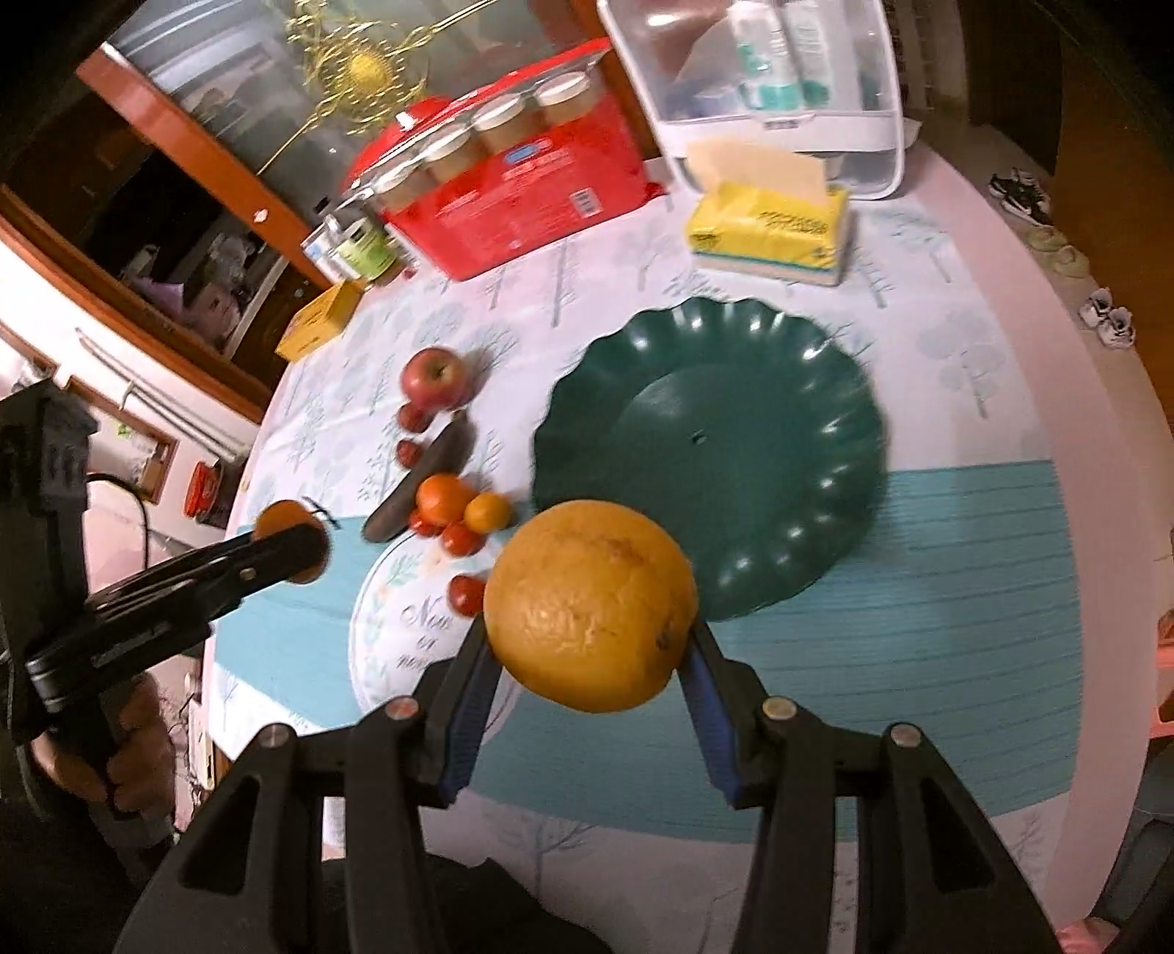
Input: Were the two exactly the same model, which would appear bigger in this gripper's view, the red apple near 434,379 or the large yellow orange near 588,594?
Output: the large yellow orange
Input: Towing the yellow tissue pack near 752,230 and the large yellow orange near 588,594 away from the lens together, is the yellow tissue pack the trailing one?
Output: no
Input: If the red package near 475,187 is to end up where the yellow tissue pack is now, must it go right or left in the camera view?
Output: right
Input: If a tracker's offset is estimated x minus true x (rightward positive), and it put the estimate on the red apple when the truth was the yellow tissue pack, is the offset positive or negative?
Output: negative
